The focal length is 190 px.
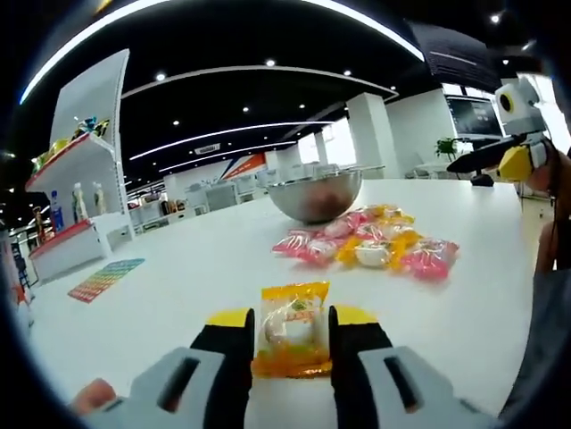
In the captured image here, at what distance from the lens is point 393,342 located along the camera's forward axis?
8.4 centimetres

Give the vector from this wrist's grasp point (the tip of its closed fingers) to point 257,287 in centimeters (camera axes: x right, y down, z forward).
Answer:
(-3.4, 2.2, 6.2)

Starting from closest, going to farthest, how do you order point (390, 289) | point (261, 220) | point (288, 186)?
1. point (390, 289)
2. point (288, 186)
3. point (261, 220)

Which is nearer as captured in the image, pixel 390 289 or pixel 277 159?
pixel 390 289

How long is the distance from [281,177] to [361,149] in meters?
2.654

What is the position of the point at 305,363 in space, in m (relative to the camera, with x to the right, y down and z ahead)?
(0.007, 0.077, 0.078)

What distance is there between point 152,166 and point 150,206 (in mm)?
4331

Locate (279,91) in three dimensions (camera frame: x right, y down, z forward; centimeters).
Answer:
(-27.1, -275.7, 344.3)

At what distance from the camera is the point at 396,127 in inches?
165.20

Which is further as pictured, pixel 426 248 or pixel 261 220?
pixel 261 220

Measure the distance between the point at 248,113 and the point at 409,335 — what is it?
5.150m

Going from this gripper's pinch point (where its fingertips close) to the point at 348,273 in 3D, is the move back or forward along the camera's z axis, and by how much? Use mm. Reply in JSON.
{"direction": "forward", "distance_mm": 53}

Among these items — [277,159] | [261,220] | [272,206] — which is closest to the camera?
[261,220]

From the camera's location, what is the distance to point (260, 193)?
98.19 inches

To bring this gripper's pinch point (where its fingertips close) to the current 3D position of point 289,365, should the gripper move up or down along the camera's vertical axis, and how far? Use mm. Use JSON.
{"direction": "down", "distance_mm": 29}

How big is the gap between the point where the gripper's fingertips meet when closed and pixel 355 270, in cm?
8.7

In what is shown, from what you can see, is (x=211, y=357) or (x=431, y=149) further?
(x=431, y=149)

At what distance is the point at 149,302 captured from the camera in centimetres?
16.8

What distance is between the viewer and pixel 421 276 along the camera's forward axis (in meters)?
0.135

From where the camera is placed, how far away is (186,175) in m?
5.490

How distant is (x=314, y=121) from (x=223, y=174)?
3431mm

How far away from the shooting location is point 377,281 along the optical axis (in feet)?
0.498

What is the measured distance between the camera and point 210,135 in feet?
14.722

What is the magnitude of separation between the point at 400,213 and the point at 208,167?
644.9cm

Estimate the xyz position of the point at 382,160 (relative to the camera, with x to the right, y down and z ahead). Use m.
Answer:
(2.026, -1.293, 3.751)

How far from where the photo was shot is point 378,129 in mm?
3660

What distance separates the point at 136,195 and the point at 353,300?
719.6 cm
